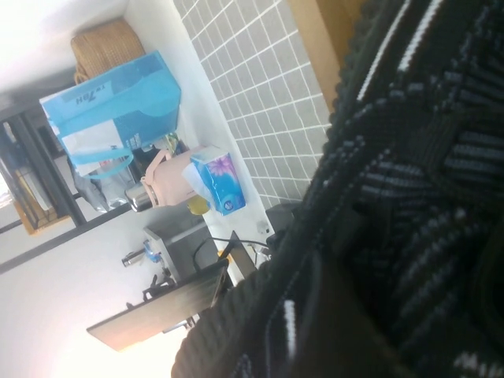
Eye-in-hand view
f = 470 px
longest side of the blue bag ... 30cm
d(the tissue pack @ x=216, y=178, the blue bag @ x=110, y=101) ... 31cm
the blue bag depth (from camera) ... 110cm
